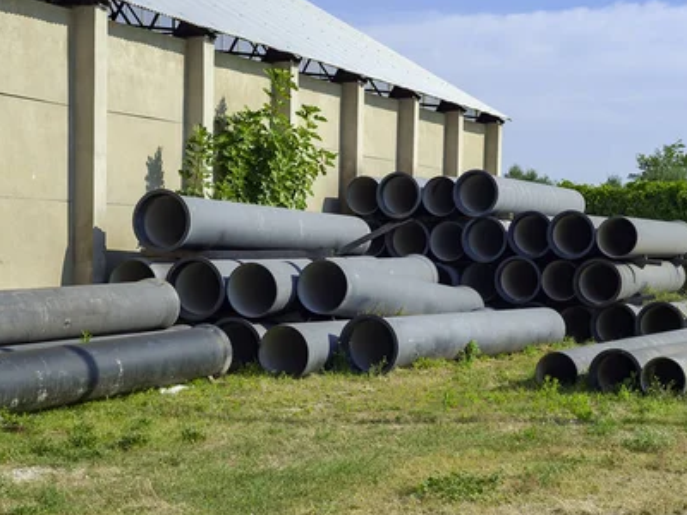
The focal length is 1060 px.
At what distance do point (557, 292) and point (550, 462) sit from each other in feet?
26.1

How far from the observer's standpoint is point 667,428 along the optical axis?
7.87 metres

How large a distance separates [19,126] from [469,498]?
8.59 m

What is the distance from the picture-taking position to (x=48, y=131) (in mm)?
12968

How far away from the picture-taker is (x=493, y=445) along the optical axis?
7327 mm

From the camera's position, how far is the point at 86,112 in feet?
43.5

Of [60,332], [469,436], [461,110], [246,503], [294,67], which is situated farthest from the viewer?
[461,110]

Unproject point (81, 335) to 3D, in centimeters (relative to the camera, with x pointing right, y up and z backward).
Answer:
(-244, -73, -1003)

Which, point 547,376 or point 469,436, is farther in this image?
point 547,376

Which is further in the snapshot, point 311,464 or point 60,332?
point 60,332

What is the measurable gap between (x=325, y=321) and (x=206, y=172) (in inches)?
165

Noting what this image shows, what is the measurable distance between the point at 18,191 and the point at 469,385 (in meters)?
5.86

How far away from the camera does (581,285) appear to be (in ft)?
46.4

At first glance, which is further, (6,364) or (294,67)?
(294,67)

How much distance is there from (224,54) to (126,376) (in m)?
7.89

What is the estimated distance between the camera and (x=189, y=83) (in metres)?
15.1

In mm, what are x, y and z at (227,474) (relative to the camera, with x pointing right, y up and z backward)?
(-706, -1327, -6508)

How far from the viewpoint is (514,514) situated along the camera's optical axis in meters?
5.52

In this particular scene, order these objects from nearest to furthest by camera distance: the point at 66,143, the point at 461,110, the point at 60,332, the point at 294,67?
1. the point at 60,332
2. the point at 66,143
3. the point at 294,67
4. the point at 461,110

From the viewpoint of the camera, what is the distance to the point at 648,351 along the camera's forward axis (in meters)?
9.74

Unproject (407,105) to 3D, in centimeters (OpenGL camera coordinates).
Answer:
(125, 294, -2048)

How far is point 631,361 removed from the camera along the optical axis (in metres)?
9.70

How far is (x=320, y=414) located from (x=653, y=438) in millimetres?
2849
